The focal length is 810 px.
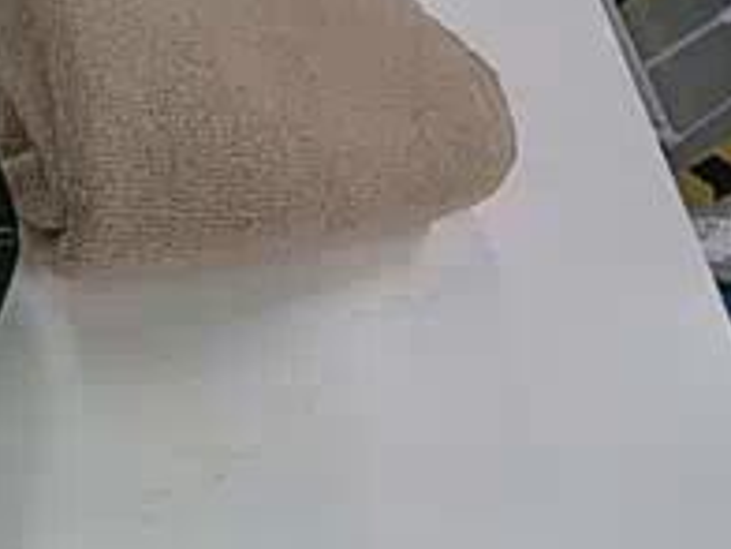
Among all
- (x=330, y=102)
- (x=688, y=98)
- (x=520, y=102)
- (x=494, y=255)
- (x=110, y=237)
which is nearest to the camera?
(x=110, y=237)

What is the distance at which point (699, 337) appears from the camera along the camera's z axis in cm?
39.7

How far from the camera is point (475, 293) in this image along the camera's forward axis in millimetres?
323

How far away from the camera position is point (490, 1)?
0.429m

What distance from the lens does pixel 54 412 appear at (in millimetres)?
207

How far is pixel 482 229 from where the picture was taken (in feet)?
1.123

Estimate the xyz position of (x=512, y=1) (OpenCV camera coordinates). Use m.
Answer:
(0.079, -0.149, 0.444)

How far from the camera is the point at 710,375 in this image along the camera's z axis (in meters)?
0.388

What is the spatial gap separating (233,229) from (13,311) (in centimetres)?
6.4

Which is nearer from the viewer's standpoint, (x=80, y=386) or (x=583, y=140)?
(x=80, y=386)

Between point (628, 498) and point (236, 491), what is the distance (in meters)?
0.164

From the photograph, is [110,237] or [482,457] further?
[482,457]

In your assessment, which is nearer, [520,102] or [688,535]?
[688,535]

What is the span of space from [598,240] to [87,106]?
0.854 ft

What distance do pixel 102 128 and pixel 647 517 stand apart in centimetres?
24.7

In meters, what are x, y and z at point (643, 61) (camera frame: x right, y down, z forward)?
(0.767, -0.596, 2.307)

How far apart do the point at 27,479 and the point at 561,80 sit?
0.339 m

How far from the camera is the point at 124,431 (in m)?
0.217

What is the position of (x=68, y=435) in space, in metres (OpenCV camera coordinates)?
(-0.078, 0.042, 0.207)

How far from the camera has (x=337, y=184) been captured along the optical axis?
0.251 meters

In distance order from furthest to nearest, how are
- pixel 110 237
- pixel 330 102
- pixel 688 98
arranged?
pixel 688 98 → pixel 330 102 → pixel 110 237

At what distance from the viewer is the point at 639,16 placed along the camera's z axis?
2.332 m

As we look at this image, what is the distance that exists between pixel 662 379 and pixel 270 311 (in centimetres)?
19.2
